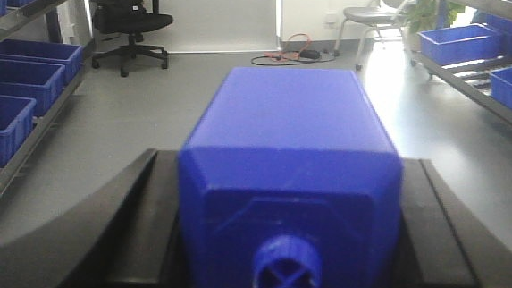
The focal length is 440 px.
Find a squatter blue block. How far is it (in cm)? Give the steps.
Location: (290, 168)
Opposite edges: (180, 195), (398, 195)
Size in the image = 398 - 180 = 218 px
True size ≈ 4.0 cm
Depth = focal length × true size / size in the image = 440 × 4.0 / 218 = 8.1 cm
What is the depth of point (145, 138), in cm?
229.2
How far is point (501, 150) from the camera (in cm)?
214.3
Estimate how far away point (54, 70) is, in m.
2.325
